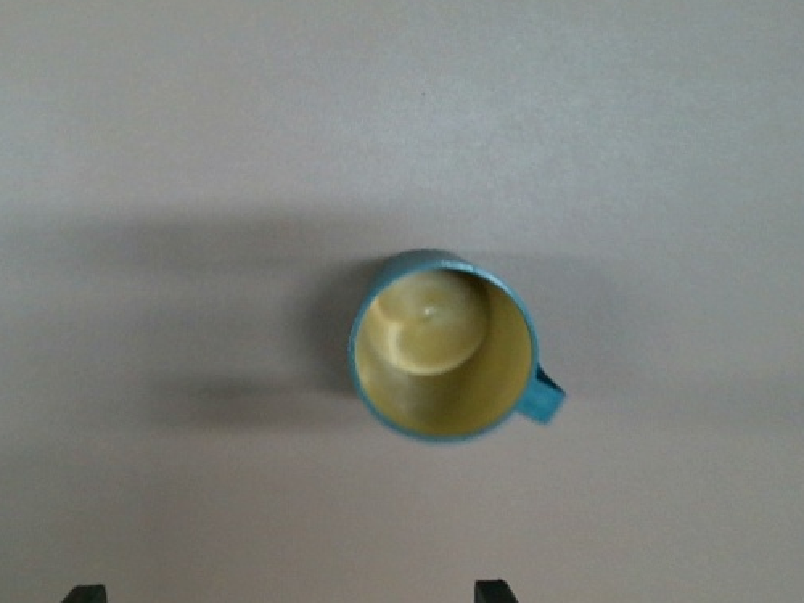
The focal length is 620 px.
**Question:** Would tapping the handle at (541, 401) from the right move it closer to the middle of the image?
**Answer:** yes

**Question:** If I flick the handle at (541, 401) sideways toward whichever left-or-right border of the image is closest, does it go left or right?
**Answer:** right

